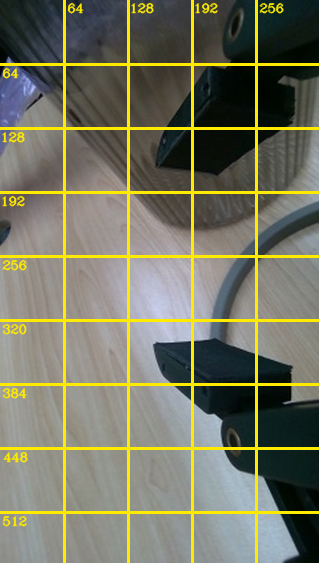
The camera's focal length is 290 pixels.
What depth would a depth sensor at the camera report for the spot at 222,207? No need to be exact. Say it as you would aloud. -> Twenty-three centimetres
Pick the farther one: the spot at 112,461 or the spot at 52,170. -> The spot at 52,170
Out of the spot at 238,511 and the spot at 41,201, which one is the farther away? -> The spot at 41,201
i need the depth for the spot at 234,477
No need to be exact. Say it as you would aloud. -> Eighteen centimetres
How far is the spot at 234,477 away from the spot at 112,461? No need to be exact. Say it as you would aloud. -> Nine centimetres
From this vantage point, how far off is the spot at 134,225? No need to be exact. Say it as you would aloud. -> Thirty centimetres
